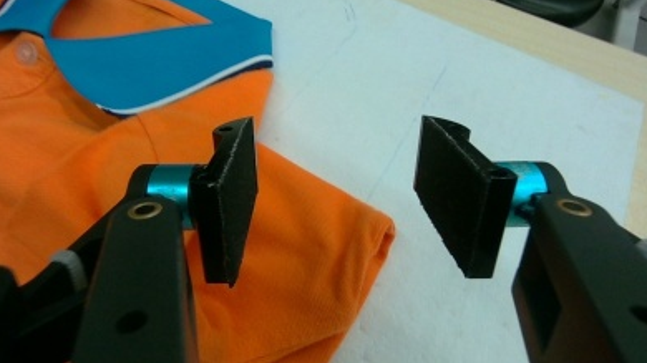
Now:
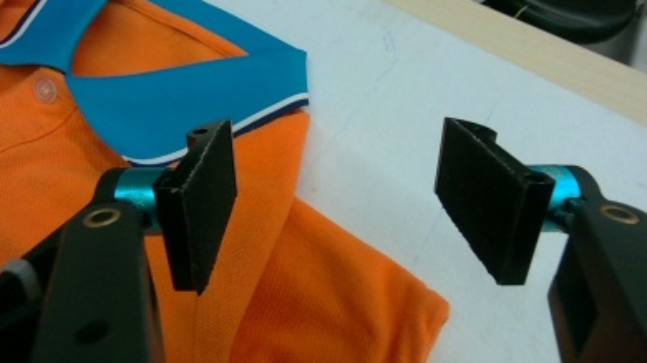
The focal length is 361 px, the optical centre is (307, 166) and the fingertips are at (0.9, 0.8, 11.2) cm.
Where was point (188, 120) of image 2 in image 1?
[159, 77]
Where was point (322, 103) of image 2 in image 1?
[286, 66]
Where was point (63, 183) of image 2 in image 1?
[43, 131]
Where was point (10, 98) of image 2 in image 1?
out of view
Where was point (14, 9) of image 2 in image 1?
out of view
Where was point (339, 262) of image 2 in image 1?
[296, 193]
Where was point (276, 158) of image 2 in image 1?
[239, 107]
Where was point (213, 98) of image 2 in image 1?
[181, 59]
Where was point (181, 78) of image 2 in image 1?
[152, 43]
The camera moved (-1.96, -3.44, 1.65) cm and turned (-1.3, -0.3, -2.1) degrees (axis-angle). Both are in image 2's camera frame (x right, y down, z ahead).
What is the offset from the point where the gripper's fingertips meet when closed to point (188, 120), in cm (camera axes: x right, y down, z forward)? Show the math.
Same point in image 1: (159, 77)
Lens distortion: small
Corrected for the turn = (159, 77) rotated by (1.3, 0.3, 2.1) degrees = (164, 63)
Parallax in y = 63 - 120 = -57 px
Pixels from centre = 63 - 166 = -103 px
Depth = (focal length * move down - pixels from centre * move ahead) / parallax = (361 * (-3.44) - (-103) * 1.65) / (-57) = (-1241.84 - (-169.95)) / (-57) = -1071.89 / (-57) = 18.8 cm
Right of the camera = (x - centre x) * depth / focal length = (188 - 307) * 18.8 / 361 = -6.2 cm
Down from the camera = (y - centre y) * depth / focal length = (120 - 166) * 18.8 / 361 = -2.4 cm
From the fingertips = (right, down, depth) - fingertips = (-6.2, -2.4, 18.8) - (0.9, 0.8, 11.2) = (-7.1, -3.2, 7.6) cm
Would the fingertips close on that exact spot? no
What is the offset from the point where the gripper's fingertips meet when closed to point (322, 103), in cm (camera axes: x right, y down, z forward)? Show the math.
Same point in image 1: (286, 66)
Lens distortion: small
Corrected for the turn = (286, 66) rotated by (1.3, 0.3, 2.1) degrees = (292, 56)
Parallax in y = 56 - 103 = -47 px
Pixels from centre = 56 - 166 = -110 px
Depth = (focal length * move down - pixels from centre * move ahead) / parallax = (361 * (-3.44) - (-110) * 1.65) / (-47) = (-1241.84 - (-181.5)) / (-47) = -1060.34 / (-47) = 22.6 cm
Right of the camera = (x - centre x) * depth / focal length = (322 - 307) * 22.6 / 361 = 0.9 cm
Down from the camera = (y - centre y) * depth / focal length = (103 - 166) * 22.6 / 361 = -3.9 cm
From the fingertips = (right, down, depth) - fingertips = (0.9, -3.9, 22.6) - (0.9, 0.8, 11.2) = (0.0, -4.7, 11.4) cm
Would the fingertips close on that exact spot? no
